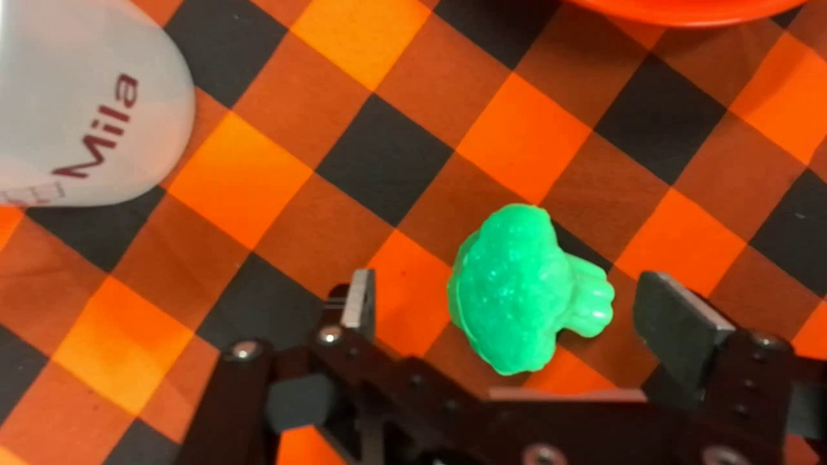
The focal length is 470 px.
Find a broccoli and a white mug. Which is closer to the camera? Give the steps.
Broccoli: at (517, 290), depth ~ 15.7 cm
White mug: at (97, 110), depth ~ 13.5 cm
Compare the depths: 13.5 < 15.7
Closer to the camera: white mug
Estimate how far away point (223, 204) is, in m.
0.200
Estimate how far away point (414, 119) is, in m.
0.202
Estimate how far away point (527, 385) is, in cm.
20.8
